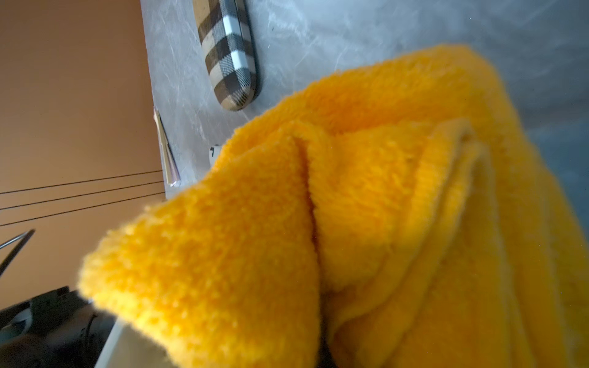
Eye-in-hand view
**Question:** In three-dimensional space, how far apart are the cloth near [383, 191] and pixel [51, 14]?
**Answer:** I get 79.3 cm.

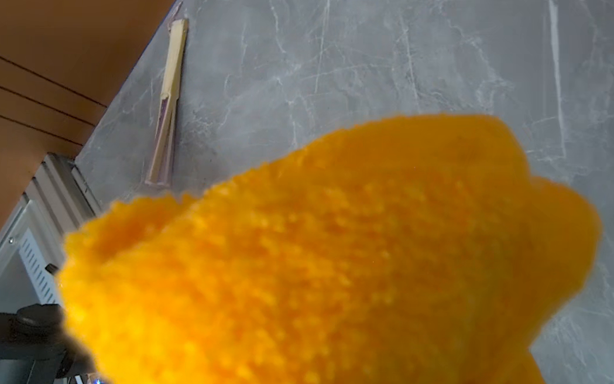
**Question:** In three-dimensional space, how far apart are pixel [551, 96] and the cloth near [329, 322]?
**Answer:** I get 33.8 cm.

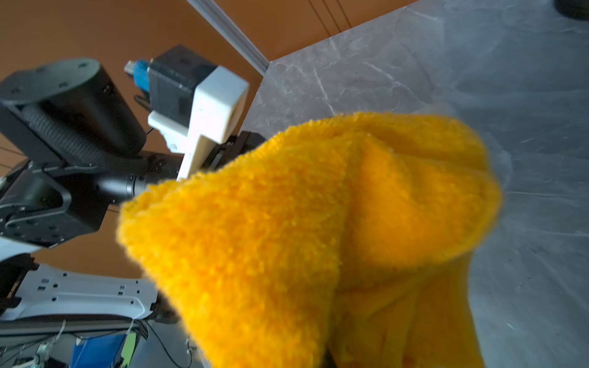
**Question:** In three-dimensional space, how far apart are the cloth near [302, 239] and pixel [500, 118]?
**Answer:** I get 36.4 cm.

